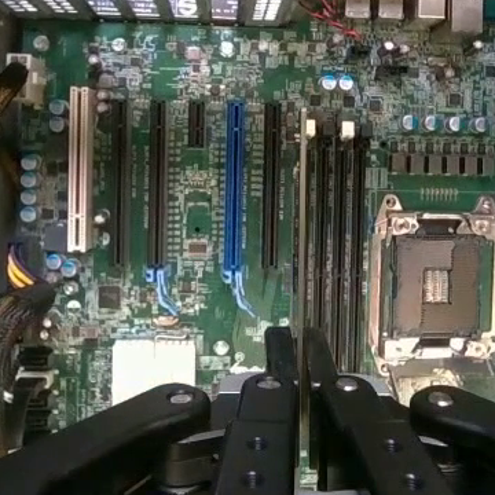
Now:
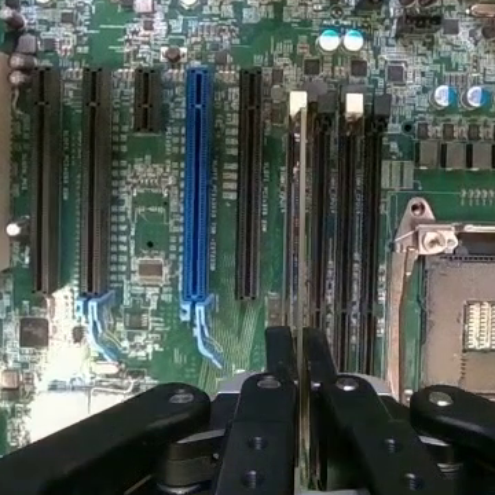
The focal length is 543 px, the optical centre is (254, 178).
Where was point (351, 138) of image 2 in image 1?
[344, 152]
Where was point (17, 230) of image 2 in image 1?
[102, 220]
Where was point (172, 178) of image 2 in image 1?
[214, 180]
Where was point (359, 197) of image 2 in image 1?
[349, 194]
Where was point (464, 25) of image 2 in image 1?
[422, 71]
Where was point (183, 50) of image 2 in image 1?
[222, 87]
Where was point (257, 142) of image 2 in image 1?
[278, 155]
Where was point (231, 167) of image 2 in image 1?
[257, 172]
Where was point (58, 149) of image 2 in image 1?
[130, 159]
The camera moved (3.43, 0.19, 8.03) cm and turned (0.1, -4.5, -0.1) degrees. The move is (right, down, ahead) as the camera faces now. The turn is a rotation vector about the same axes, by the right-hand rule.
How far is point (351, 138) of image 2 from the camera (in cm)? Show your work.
Same point in image 1: (344, 152)
Lens distortion: small
Without the rotation = (344, 152) rotated by (-0.1, 4.5, 0.1) degrees = (389, 153)
Disparity in x = 389 - 351 = 38 px
Pixels from centre = 389 - 254 = 135 px
Depth = (focal length · move right - pixels from centre · move ahead) / disparity = (543 · 3.43 - 135 · 8.03) / 38 = (1862.49 - 1084.05) / 38 = 778.44 / 38 = 20.5 cm
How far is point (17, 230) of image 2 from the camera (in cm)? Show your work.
Same point in image 1: (102, 220)
Lens distortion: small
Without the rotation = (102, 220) rotated by (-0.1, 4.5, 0.1) degrees = (147, 220)
Disparity in x = 147 - 17 = 130 px
Pixels from centre = 147 - 254 = -107 px
Depth = (focal length · move right - pixels from centre · move ahead) / disparity = (543 · 3.43 - (-107) · 8.03) / 130 = (1862.49 - (-859.21)) / 130 = 2721.7 / 130 = 20.9 cm
